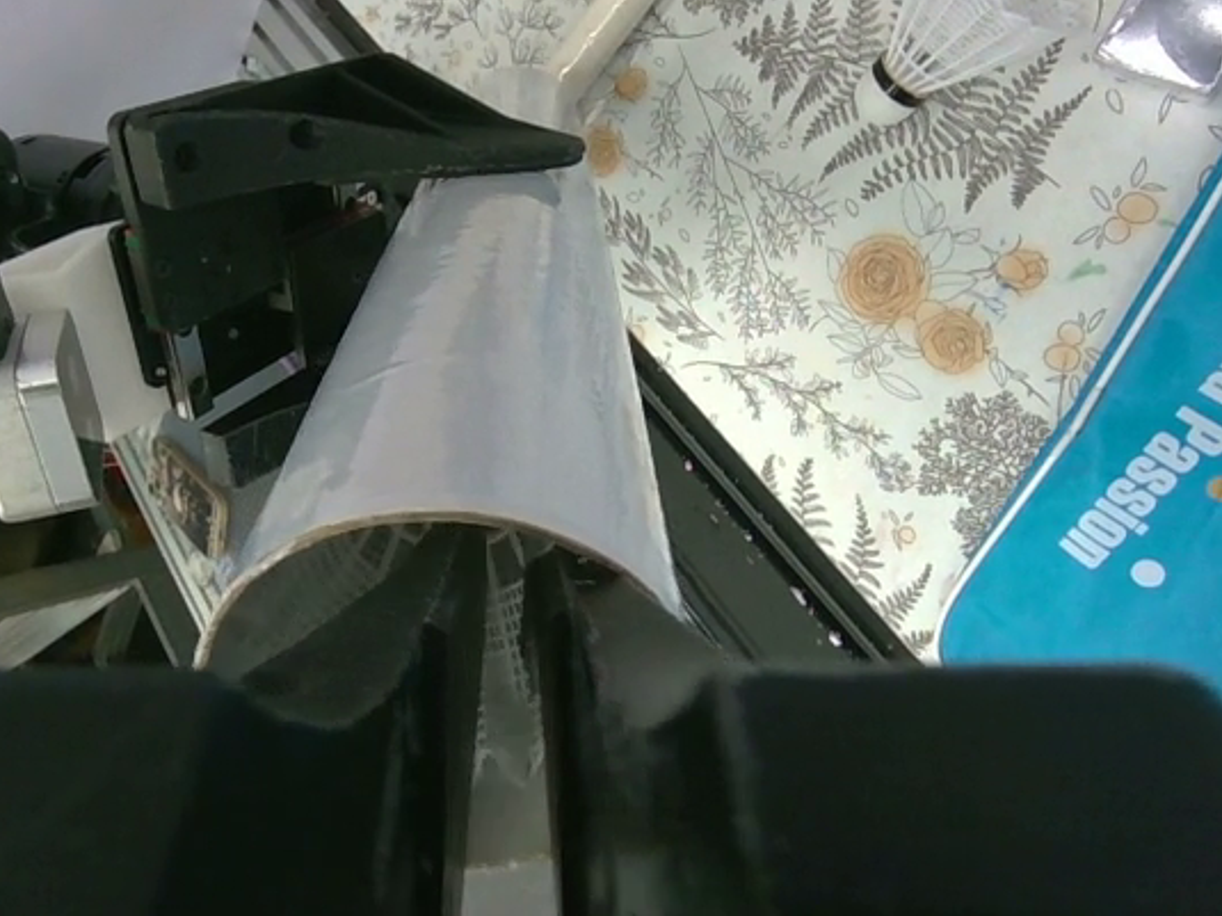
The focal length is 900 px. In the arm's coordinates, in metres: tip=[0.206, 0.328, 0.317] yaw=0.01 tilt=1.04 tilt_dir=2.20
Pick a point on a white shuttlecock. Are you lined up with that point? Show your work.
White shuttlecock: pixel (978, 5)
Spot straight below the gripper: (503, 519)
Offset right in the image ≈ -0.007 m (measured in the arm's xy plane; from this camera angle, the point appears right of the landing spot)
Offset up in the image ≈ 0.145 m
Image right, in the arm's axes = (cos(yaw), sin(yaw)) = (cos(0.01), sin(0.01)) = (1.000, 0.010)
Image up, in the arm's axes = (-sin(yaw), cos(yaw)) = (-0.010, 1.000)
Move = offset right × image right + offset up × image up = -0.007 × (1.000, 0.010) + 0.145 × (-0.010, 1.000) = (-0.008, 0.145) m
Goal = tip + move = (0.206, 0.328) + (-0.008, 0.145) = (0.198, 0.473) m
Distance to move = √((-0.008)² + 0.145²) = 0.145 m
Lined up (within 0.02 m)? 0.145 ≥ 0.02, so no
